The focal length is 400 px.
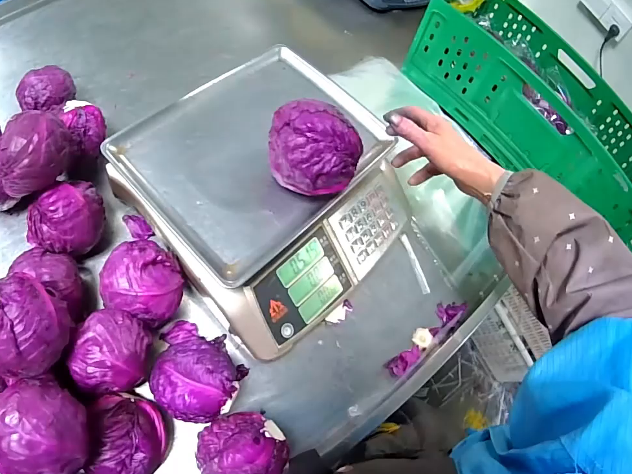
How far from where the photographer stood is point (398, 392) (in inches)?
20.26

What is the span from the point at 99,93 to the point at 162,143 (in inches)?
9.92

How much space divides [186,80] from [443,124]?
0.47 metres

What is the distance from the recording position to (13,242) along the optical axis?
0.45 metres

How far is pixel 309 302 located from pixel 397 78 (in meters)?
0.56

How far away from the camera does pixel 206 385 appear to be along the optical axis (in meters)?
0.39

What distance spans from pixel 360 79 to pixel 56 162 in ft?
1.99

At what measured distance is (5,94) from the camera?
523 millimetres

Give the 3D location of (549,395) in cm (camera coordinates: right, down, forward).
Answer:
(17.3, 10.4, 23.0)

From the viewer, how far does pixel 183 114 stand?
492mm

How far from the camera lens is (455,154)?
0.37 meters

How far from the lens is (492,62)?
2.179ft

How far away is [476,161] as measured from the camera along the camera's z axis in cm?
36.4

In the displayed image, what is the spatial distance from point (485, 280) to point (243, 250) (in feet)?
1.55

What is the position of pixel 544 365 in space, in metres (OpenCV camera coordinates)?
(0.186, 0.093, 0.263)

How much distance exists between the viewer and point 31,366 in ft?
0.91

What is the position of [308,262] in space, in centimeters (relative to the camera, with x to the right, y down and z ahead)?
(-0.9, 3.2, 50.8)
